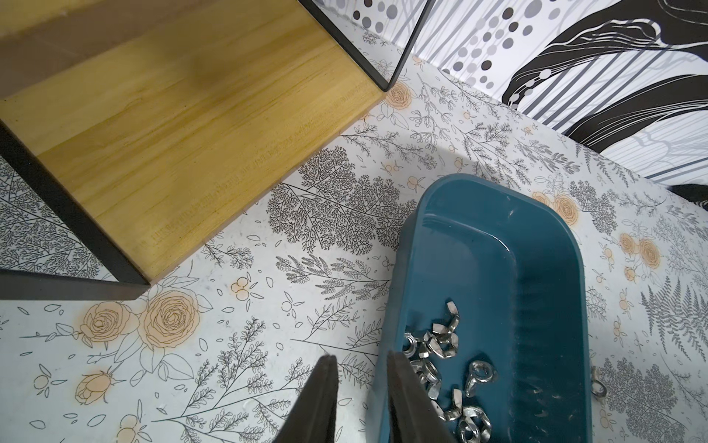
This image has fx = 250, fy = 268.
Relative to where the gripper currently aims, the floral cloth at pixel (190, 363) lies 4.8 inches to the left and 3.2 inches down.
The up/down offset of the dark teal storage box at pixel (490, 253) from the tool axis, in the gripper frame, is 2.4 inches down.
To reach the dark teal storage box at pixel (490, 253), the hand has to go right.
